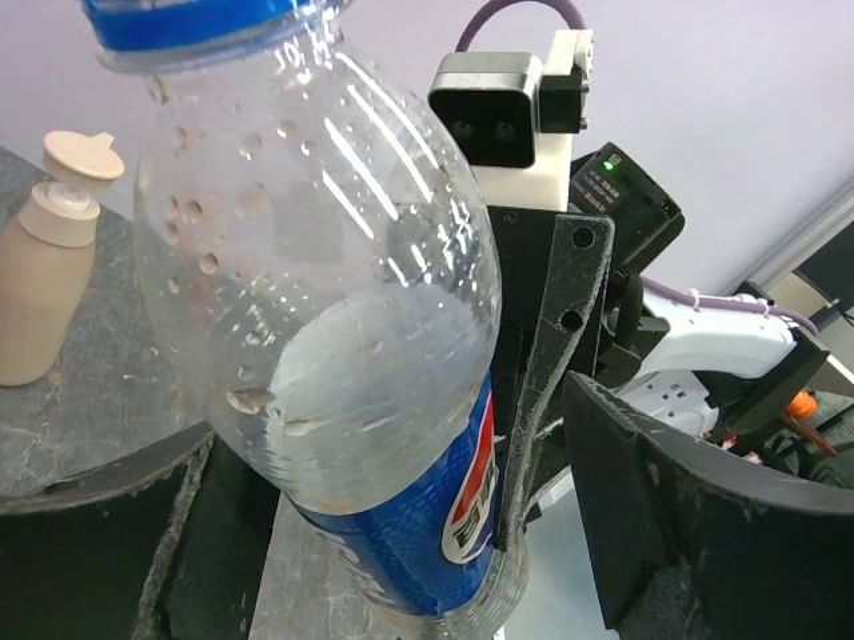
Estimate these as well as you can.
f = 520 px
Input: To bring the cap at column 128, row 26 to the middle of the view, should the viewport pan left or right?
Output: left
Input: To make the bottle at column 315, row 246 bump the cap at column 128, row 26 by a sideways shove, should the shove go rightward or leftward, as the camera sees it?
Output: leftward
